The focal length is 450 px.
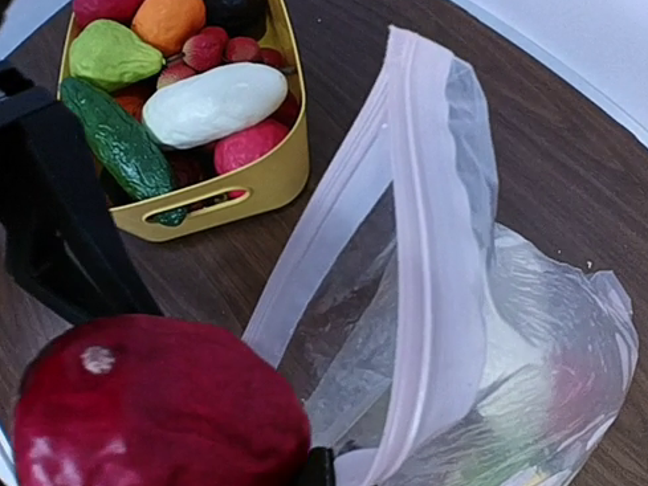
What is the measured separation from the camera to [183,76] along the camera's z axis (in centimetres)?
37.5

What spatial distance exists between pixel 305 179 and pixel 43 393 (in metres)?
0.332

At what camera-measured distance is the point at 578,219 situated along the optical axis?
0.374 m

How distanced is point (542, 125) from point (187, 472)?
44.8 centimetres

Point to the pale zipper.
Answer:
(424, 243)

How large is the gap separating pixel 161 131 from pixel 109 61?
0.093 meters

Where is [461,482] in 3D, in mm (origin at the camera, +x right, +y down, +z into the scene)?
(97, 172, 279)

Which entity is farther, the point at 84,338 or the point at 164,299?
the point at 164,299

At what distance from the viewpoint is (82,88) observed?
323mm

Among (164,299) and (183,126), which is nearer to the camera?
(183,126)

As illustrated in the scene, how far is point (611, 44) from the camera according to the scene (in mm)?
366

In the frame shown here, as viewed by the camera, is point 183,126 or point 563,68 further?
point 563,68

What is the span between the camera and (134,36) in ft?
1.170

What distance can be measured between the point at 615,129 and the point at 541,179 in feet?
0.395

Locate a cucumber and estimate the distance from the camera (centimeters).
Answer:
(117, 139), 31.2 centimeters

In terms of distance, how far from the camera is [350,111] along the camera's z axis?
434 millimetres

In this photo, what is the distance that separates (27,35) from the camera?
21.93 inches

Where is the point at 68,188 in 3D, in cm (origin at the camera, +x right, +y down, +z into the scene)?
(-6.4, -1.3, 10.0)

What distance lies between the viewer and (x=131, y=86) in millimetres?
384
